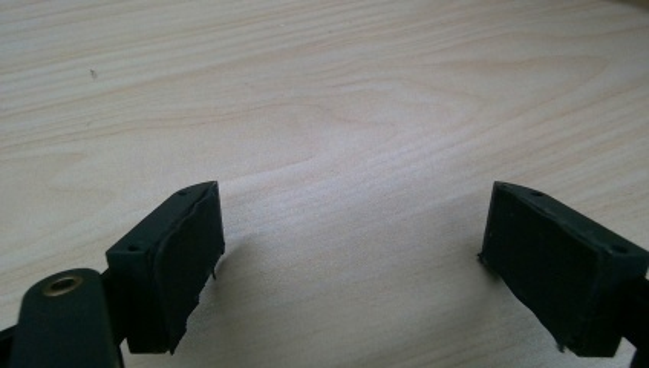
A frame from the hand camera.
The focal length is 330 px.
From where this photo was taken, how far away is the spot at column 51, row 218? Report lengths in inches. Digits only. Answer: 4.5
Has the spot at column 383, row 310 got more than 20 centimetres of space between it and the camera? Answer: no
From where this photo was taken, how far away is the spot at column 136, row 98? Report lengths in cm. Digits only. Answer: 14.0
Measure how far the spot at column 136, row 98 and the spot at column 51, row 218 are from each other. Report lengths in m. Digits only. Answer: 0.056
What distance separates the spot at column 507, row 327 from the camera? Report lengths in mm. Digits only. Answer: 93
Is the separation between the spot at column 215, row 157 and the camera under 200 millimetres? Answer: yes
